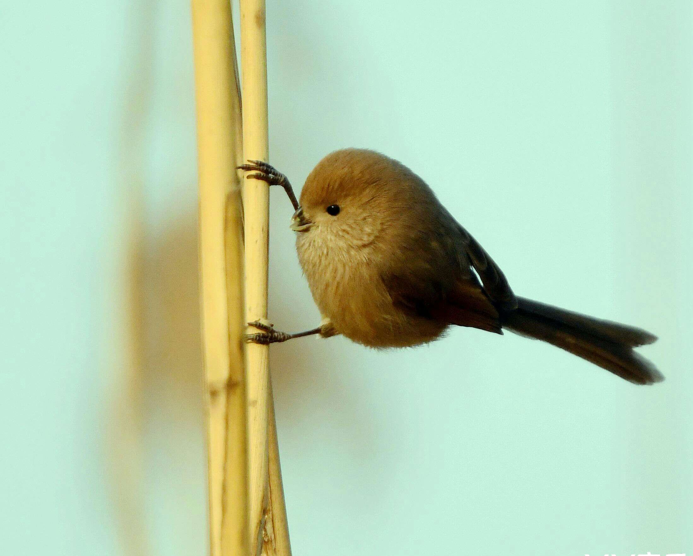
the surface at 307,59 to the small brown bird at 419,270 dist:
0.067 metres
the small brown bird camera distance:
0.274 metres
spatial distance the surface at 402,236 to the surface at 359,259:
0.015 metres
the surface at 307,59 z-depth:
0.259 metres
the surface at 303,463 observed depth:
0.268 metres
